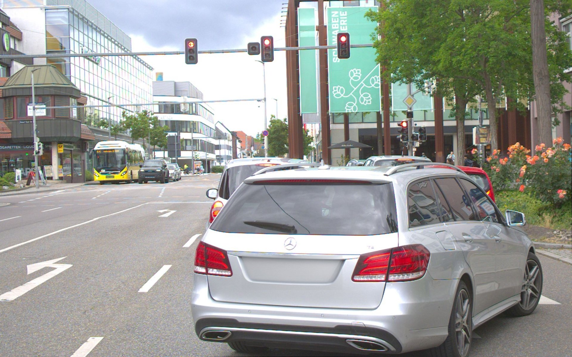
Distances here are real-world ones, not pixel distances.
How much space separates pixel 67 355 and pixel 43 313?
92.2 inches

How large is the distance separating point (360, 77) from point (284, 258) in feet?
214

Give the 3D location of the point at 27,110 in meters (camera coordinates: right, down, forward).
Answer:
(-19.82, -4.92, 78.83)

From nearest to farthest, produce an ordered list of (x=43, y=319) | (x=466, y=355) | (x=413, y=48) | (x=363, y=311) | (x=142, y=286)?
1. (x=363, y=311)
2. (x=466, y=355)
3. (x=43, y=319)
4. (x=142, y=286)
5. (x=413, y=48)

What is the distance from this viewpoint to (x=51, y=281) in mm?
12754

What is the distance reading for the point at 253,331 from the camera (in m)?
6.70

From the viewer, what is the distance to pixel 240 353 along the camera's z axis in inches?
307

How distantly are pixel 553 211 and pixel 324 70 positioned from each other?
50.5 meters

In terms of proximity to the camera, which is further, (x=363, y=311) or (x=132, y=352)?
(x=132, y=352)

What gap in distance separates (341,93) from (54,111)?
75.7ft

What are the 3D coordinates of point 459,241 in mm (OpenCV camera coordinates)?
(1262, 473, 7338)

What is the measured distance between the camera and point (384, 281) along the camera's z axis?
6446mm

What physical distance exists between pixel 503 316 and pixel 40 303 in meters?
5.03

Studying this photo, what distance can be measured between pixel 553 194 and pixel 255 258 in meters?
15.5

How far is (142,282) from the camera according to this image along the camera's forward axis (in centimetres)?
1275

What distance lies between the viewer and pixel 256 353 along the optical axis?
7.48 meters

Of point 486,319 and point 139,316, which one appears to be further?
point 139,316

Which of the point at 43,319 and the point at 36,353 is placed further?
the point at 43,319

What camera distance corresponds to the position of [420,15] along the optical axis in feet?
97.9

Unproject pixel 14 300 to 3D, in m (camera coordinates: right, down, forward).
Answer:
(-2.95, 1.37, 11.17)

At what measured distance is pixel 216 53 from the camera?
1635 inches

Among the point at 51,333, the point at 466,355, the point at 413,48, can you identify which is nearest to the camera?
the point at 466,355

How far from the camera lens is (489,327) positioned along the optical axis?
318 inches
